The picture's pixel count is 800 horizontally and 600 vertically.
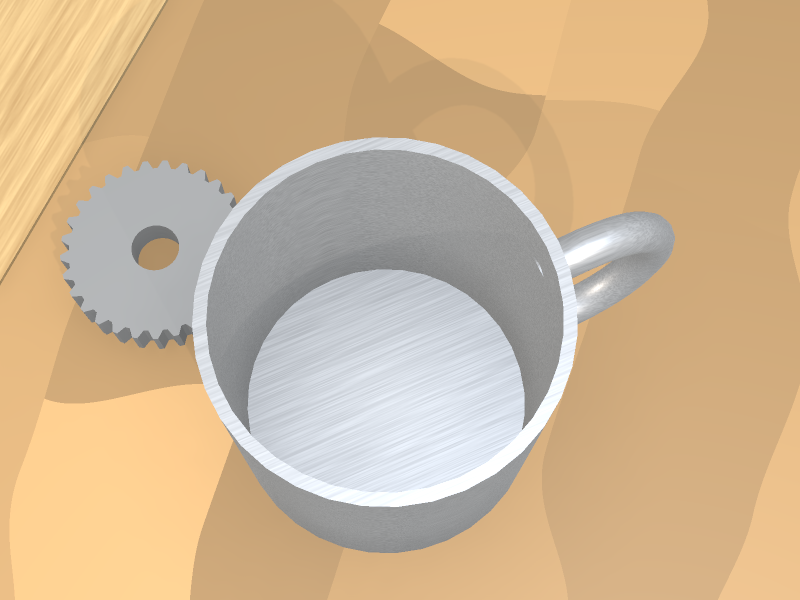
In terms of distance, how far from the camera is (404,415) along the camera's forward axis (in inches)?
14.03

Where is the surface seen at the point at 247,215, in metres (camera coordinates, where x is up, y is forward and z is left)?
(0.019, 0.285, 0.034)

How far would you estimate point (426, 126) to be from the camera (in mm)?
387

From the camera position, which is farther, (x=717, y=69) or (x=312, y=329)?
(x=717, y=69)

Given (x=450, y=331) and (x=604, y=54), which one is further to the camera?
(x=604, y=54)

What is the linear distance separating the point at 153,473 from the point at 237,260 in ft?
0.286

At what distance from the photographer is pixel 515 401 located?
35.8 centimetres

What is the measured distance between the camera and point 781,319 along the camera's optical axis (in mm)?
370

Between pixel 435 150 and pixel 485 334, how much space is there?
0.289 ft

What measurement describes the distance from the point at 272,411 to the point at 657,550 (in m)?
0.112

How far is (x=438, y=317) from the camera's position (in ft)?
1.197

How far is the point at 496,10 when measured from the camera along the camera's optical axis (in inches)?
15.70

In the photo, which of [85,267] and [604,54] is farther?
[604,54]

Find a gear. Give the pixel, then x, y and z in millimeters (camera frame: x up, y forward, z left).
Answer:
(122, 239), at (17, 364, 79)

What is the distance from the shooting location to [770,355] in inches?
14.43

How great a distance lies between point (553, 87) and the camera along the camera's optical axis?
15.40 inches

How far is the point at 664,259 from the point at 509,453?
79mm

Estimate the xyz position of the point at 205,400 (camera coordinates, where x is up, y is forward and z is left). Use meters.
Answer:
(-0.028, 0.361, 0.055)
